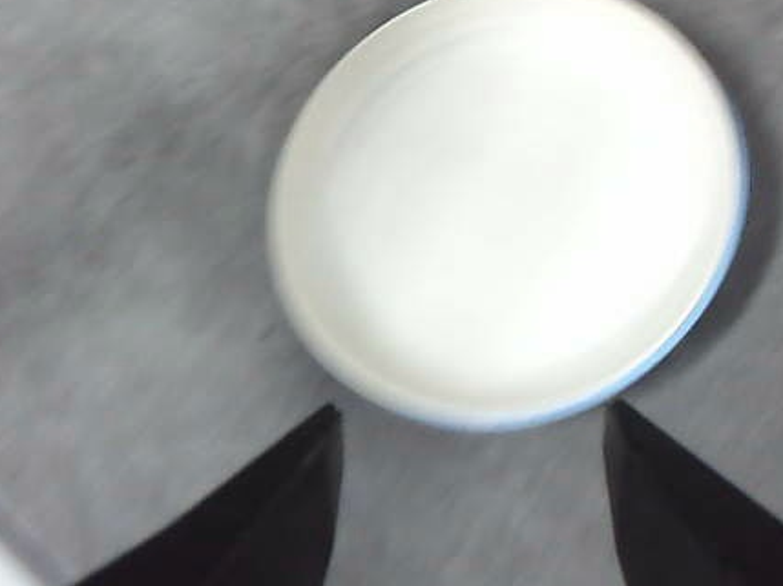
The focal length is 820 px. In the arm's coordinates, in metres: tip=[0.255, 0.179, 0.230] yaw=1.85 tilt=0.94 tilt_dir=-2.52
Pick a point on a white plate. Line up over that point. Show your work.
White plate: pixel (510, 198)
Going straight down, the gripper lands at: (713, 574)
Offset right in the picture ≈ -0.065 m
Offset up in the picture ≈ 0.156 m
Picture right, in the arm's axes = (cos(yaw), sin(yaw)) = (cos(1.85), sin(1.85)) = (-0.276, 0.961)
Picture up, in the arm's axes = (-sin(yaw), cos(yaw)) = (-0.961, -0.276)
Move = offset right · picture right + offset up · picture up = -0.065 · (-0.276, 0.961) + 0.156 · (-0.961, -0.276) = (-0.132, -0.106) m
New position = tip + move = (0.255, 0.179) + (-0.132, -0.106) = (0.123, 0.073) m
Length of the move = √((-0.132)² + (-0.106)²) = 0.169 m
Lined up before the move (within 0.02 m)? 0.169 ≥ 0.02, so no
